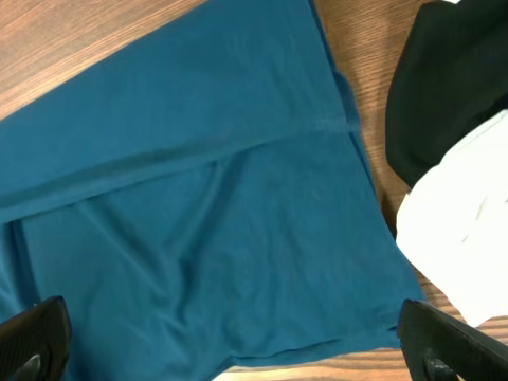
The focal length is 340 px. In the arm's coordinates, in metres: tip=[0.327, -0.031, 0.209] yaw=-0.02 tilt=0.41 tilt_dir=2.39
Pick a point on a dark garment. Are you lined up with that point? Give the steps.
Dark garment: pixel (488, 46)
Going straight down, the gripper lands at: (320, 192)
Error right in the picture ≈ 0.103 m
Error up in the picture ≈ 0.104 m
Picture right, in the arm's axes = (cos(yaw), sin(yaw)) = (cos(-0.02), sin(-0.02)) = (1.000, -0.020)
Picture up, in the arm's axes = (-sin(yaw), cos(yaw)) = (0.020, 1.000)
Move = error right × picture right + error up × picture up = 0.103 × (1.000, -0.020) + 0.104 × (0.020, 1.000) = (0.105, 0.102) m
Goal = tip + move = (0.327, -0.031) + (0.105, 0.102) = (0.432, 0.071) m
Length of the move = √(0.105² + 0.102²) = 0.146 m
Lined up (within 0.02 m)? 0.146 ≥ 0.02, so no
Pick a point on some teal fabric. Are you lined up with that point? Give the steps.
Teal fabric: pixel (161, 199)
Going straight down, the gripper lands at: (320, 192)
Error right in the picture ≈ -0.161 m
Error up in the picture ≈ -0.017 m
Picture right, in the arm's axes = (cos(yaw), sin(yaw)) = (cos(-0.02), sin(-0.02)) = (1.000, -0.020)
Picture up, in the arm's axes = (-sin(yaw), cos(yaw)) = (0.020, 1.000)
Move = error right × picture right + error up × picture up = -0.161 × (1.000, -0.020) + (-0.017) × (0.020, 1.000) = (-0.161, -0.014) m
Goal = tip + move = (0.327, -0.031) + (-0.161, -0.014) = (0.166, -0.045) m
Length of the move = √((-0.161)² + (-0.014)²) = 0.162 m
Lined up (within 0.02 m)? 0.162 ≥ 0.02, so no
